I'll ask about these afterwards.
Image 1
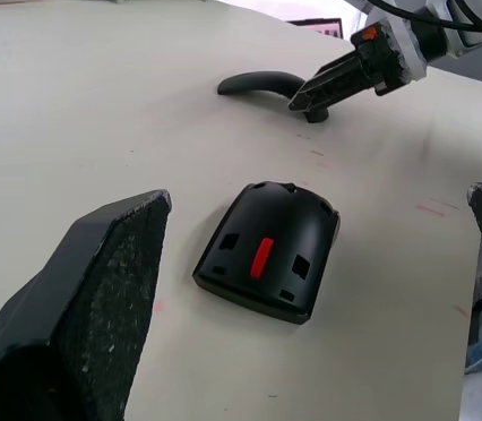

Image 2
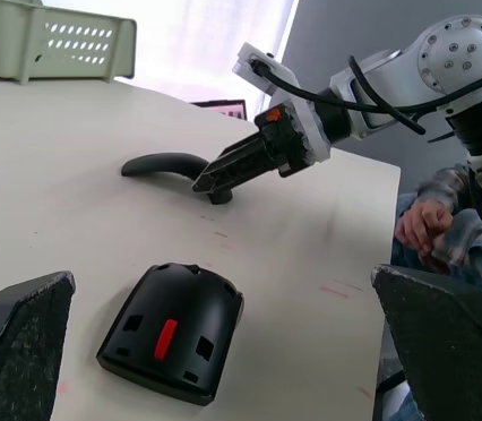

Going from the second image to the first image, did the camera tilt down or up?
Down
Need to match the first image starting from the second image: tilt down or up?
Down
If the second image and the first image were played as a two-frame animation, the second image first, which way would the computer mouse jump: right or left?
Right
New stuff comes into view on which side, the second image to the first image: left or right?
Left
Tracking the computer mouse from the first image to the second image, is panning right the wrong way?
Yes
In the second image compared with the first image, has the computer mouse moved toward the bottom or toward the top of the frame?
Toward the bottom
